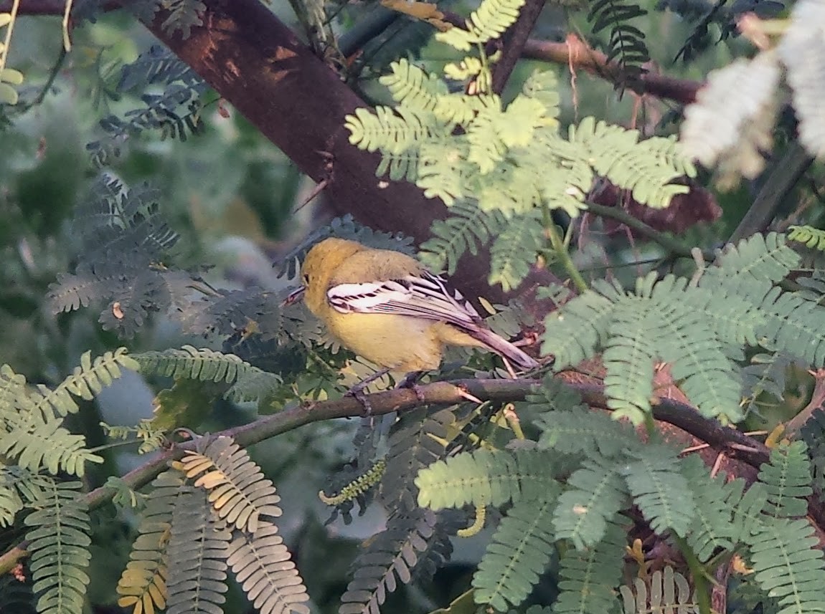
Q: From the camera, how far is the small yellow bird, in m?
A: around 0.691 m
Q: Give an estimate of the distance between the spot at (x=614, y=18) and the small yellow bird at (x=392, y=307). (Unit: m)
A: around 0.173 m
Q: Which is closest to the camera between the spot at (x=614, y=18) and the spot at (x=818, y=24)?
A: the spot at (x=818, y=24)
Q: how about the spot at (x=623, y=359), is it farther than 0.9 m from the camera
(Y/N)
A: N
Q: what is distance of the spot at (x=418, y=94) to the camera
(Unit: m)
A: around 0.474 m
